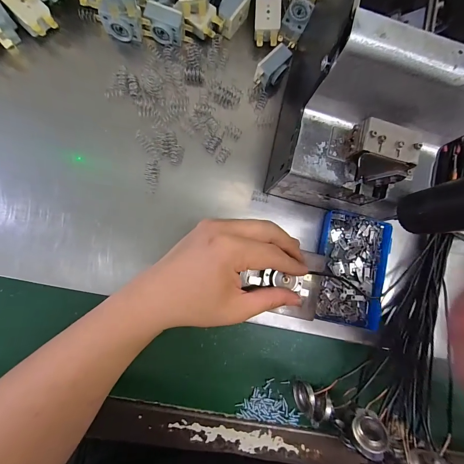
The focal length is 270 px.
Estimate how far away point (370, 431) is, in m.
0.21
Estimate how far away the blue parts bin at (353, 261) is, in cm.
28.5
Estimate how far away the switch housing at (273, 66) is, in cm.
28.5
